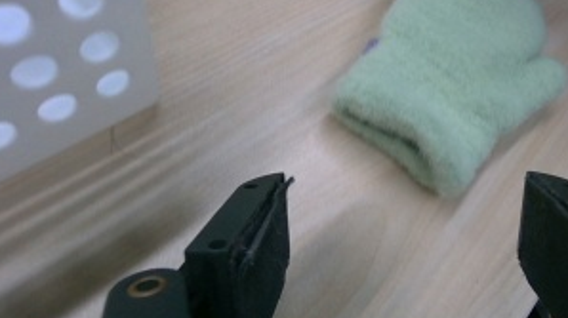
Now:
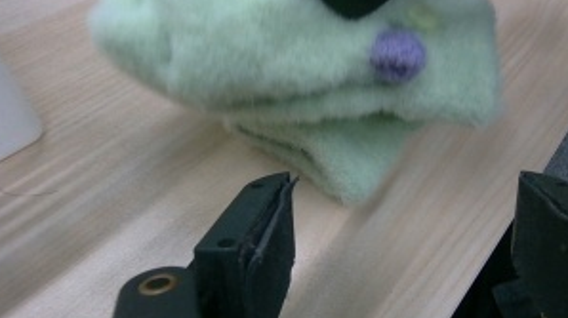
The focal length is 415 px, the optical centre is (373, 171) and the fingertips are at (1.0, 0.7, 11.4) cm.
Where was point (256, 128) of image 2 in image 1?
[363, 113]
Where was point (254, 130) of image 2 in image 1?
[361, 115]
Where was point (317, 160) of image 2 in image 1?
[424, 150]
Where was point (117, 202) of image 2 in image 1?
[225, 172]
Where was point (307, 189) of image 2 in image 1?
[401, 179]
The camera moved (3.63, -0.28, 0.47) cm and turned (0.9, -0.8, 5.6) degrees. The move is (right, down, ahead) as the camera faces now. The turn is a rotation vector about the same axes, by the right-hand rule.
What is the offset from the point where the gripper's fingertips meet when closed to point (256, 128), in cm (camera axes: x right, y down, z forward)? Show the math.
Same point in image 1: (363, 113)
Lens distortion: small
Corrected for the turn = (363, 113) rotated by (-0.9, 0.8, -5.6) degrees = (364, 121)
Disparity in x = 364 - 256 = 108 px
Pixels from centre = 364 - 373 = -9 px
Depth = (focal length · move right - pixels from centre · move ahead) / disparity = (415 · 3.63 - (-9) · 0.47) / 108 = (1506.45 - (-4.23)) / 108 = 1510.68 / 108 = 14.0 cm
Right of the camera = (x - centre x) · depth / focal length = (256 - 373) · 14.0 / 415 = -3.9 cm
Down from the camera = (y - centre y) · depth / focal length = (128 - 171) · 14.0 / 415 = -1.5 cm
From the fingertips = (right, down, depth) - fingertips = (-3.9, -1.5, 14.0) - (1.0, 0.7, 11.4) = (-4.9, -2.2, 2.6) cm
Between the fingers? no
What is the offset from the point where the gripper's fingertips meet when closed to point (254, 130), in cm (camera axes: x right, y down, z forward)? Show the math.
Same point in image 1: (361, 115)
Lens distortion: small
Corrected for the turn = (361, 115) rotated by (-0.9, 0.8, -5.6) degrees = (362, 123)
Disparity in x = 362 - 254 = 108 px
Pixels from centre = 362 - 373 = -11 px
Depth = (focal length · move right - pixels from centre · move ahead) / disparity = (415 · 3.63 - (-11) · 0.47) / 108 = (1506.45 - (-5.17)) / 108 = 1511.62 / 108 = 14.0 cm
Right of the camera = (x - centre x) · depth / focal length = (254 - 373) · 14.0 / 415 = -4.0 cm
Down from the camera = (y - centre y) · depth / focal length = (130 - 171) · 14.0 / 415 = -1.4 cm
From the fingertips = (right, down, depth) - fingertips = (-4.0, -1.4, 14.0) - (1.0, 0.7, 11.4) = (-5.0, -2.1, 2.6) cm
Between the fingers? no
